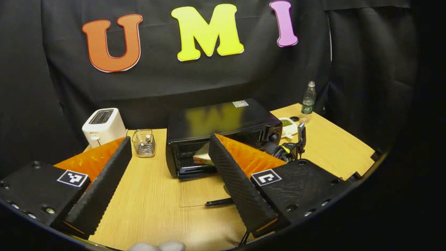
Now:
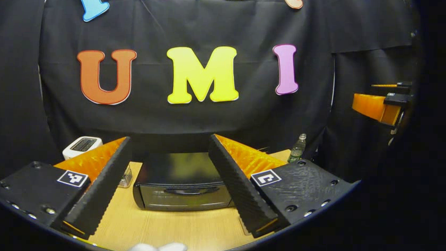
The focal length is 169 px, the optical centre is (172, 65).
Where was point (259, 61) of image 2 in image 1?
[258, 16]
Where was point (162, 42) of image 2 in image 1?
[165, 4]
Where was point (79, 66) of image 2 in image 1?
[85, 38]
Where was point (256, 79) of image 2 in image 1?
[258, 32]
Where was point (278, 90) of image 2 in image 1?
[280, 42]
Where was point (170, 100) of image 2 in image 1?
[180, 57]
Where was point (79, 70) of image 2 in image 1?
[86, 42]
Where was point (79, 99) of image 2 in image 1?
[89, 71]
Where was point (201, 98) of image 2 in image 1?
[209, 53]
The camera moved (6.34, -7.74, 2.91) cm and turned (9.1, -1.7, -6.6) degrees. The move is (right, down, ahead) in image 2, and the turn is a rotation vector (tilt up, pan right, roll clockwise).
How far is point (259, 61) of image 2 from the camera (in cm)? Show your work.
Match in image 1: (258, 16)
Lens distortion: too large to triangulate
Depth by eye: about 70.1 cm
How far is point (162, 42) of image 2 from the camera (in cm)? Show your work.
Match in image 1: (165, 4)
Lens distortion: too large to triangulate
Depth by eye: about 72.2 cm
